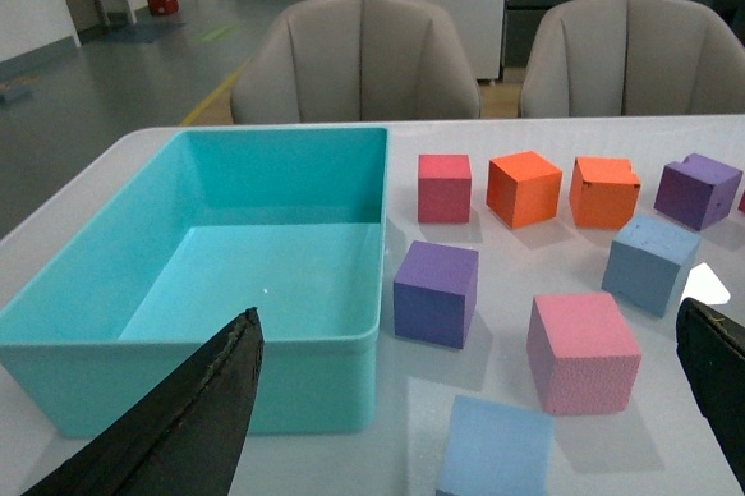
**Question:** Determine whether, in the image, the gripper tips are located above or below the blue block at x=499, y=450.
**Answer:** above

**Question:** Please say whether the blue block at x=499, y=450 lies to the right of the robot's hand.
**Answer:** yes

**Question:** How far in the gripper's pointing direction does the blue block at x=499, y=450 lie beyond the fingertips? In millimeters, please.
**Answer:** about 94 mm

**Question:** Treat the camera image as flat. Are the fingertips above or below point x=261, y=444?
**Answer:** above

